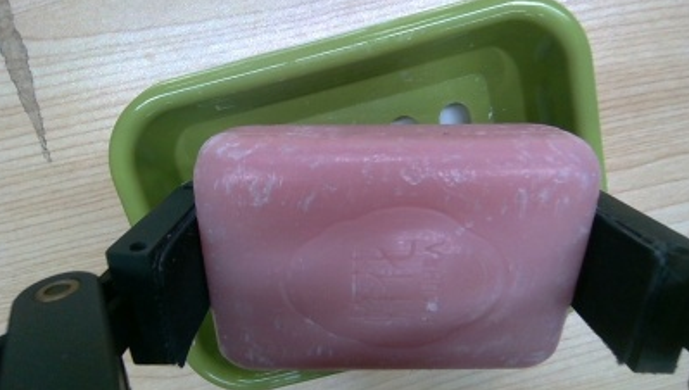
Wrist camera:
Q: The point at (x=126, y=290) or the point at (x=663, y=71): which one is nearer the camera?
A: The point at (x=126, y=290).
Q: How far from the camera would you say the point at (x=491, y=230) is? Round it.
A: 3 inches.
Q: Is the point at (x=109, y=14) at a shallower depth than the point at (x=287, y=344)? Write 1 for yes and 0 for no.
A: 0
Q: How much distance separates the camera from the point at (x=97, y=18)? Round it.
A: 5 inches.
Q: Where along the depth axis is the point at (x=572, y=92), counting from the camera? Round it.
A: 4 inches.
